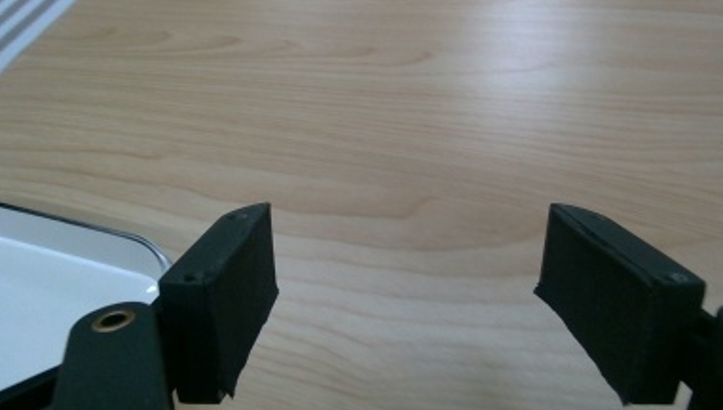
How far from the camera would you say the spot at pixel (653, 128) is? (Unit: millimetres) around 185 millimetres
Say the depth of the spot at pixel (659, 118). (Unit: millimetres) around 187 millimetres
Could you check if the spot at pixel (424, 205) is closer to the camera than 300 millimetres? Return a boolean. true
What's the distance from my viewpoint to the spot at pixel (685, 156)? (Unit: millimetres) around 174 millimetres
